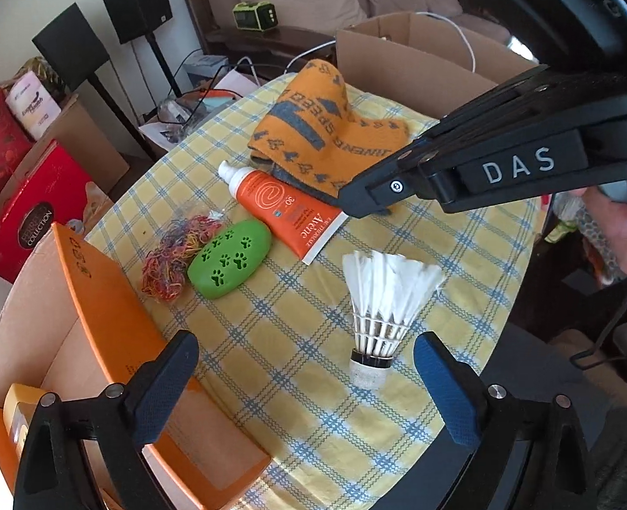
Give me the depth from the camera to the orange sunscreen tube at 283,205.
21.4cm
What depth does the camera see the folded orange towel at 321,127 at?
23.4cm
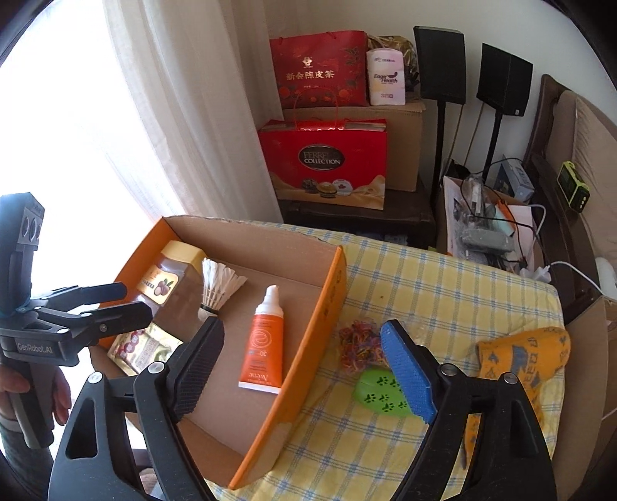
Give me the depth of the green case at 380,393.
19.3cm
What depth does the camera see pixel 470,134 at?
65.9cm
